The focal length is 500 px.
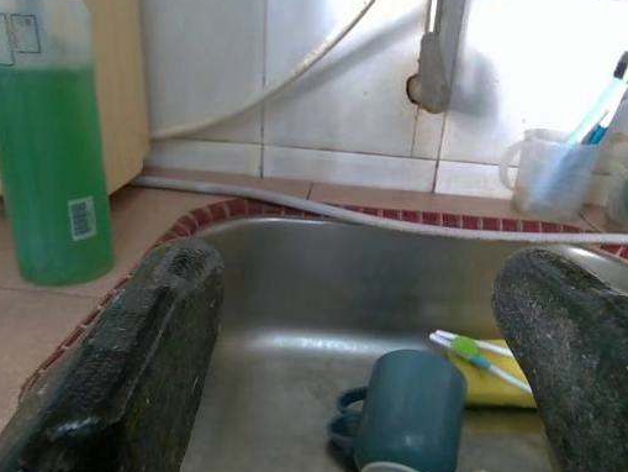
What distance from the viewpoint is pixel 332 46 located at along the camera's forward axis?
46.3 cm

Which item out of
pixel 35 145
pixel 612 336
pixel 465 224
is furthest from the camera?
pixel 465 224

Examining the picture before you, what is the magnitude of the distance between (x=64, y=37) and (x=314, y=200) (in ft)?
0.841

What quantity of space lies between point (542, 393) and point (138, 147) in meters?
0.456

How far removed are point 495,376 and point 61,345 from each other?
1.195 feet

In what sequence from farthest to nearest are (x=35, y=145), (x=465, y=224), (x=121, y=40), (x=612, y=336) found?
(x=465, y=224) → (x=121, y=40) → (x=35, y=145) → (x=612, y=336)

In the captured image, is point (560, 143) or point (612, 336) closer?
point (612, 336)

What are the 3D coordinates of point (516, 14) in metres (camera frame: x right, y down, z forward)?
(0.195, -0.214, 0.469)

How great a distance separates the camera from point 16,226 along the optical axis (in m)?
0.306

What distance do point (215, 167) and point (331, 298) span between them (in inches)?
7.60

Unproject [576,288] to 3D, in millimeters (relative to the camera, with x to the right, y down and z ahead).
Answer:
(44, 9, 81)

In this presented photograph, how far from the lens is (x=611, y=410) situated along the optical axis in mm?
68

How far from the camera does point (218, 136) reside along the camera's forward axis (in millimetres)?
537

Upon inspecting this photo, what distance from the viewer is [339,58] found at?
49.8 centimetres

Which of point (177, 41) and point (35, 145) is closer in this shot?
point (35, 145)

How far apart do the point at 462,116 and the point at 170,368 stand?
0.495 metres

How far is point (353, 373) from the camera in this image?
494mm

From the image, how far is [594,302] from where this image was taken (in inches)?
3.03

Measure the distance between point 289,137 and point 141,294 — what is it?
473 millimetres

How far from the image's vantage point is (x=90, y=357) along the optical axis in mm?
64

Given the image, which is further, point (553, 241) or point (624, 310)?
point (553, 241)

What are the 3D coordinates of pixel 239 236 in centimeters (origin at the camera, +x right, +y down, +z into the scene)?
(-6.9, 0.0, 46.4)

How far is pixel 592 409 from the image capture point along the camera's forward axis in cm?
7.2
